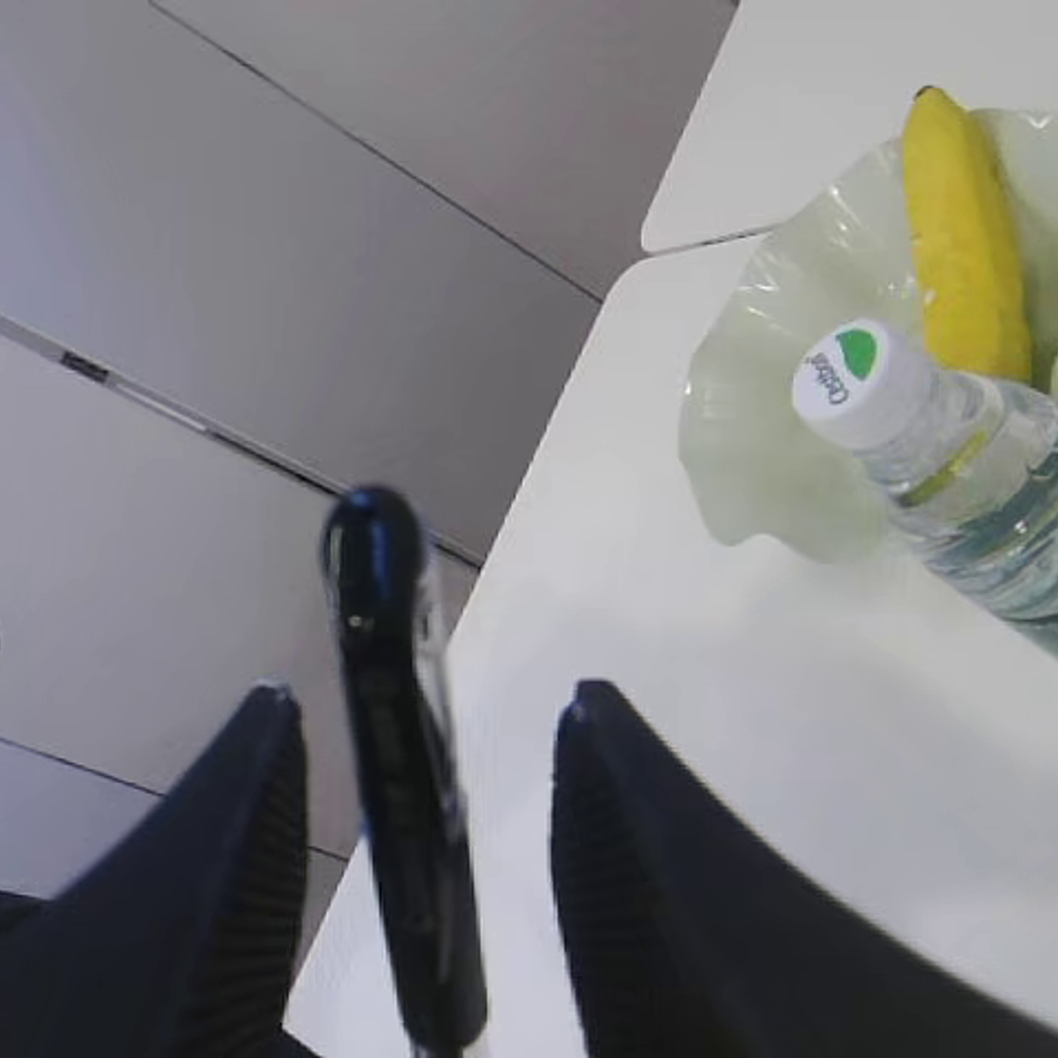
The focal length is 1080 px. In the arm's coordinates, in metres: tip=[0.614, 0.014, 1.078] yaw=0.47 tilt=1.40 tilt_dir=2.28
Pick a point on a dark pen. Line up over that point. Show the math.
Dark pen: at (393, 748)
Where the gripper would land: right of the image
Gap right in the image ≈ 0.013 m (measured in the arm's xy plane; from this camera angle, the point appears left of the landing spot)
Gap up in the image ≈ -0.017 m
Image right, in the arm's axes = (cos(yaw), sin(yaw)) = (cos(0.47), sin(0.47)) = (0.892, 0.453)
Image up, in the arm's axes = (-sin(yaw), cos(yaw)) = (-0.453, 0.892)
Move = gap right × image right + gap up × image up = 0.013 × (0.892, 0.453) + (-0.017) × (-0.453, 0.892) = (0.019, -0.009) m
Goal = tip + move = (0.614, 0.014) + (0.019, -0.009) = (0.633, 0.005) m
Distance to move = √(0.019² + (-0.009)²) = 0.021 m
Lined up already (within 0.02 m)? 0.021 ≥ 0.02, so no
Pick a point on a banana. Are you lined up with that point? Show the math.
Banana: at (966, 232)
Where the gripper would land: right of the image
Gap right in the image ≈ 0.046 m (measured in the arm's xy plane; from this camera angle, the point appears left of the landing spot)
Gap up in the image ≈ 0.339 m
Image right, in the arm's axes = (cos(yaw), sin(yaw)) = (cos(0.47), sin(0.47)) = (0.892, 0.453)
Image up, in the arm's axes = (-sin(yaw), cos(yaw)) = (-0.453, 0.892)
Move = gap right × image right + gap up × image up = 0.046 × (0.892, 0.453) + 0.339 × (-0.453, 0.892) = (-0.113, 0.323) m
Goal = tip + move = (0.614, 0.014) + (-0.113, 0.323) = (0.501, 0.337) m
Distance to move = √((-0.113)² + 0.323²) = 0.342 m
Lined up (within 0.02 m)? 0.342 ≥ 0.02, so no
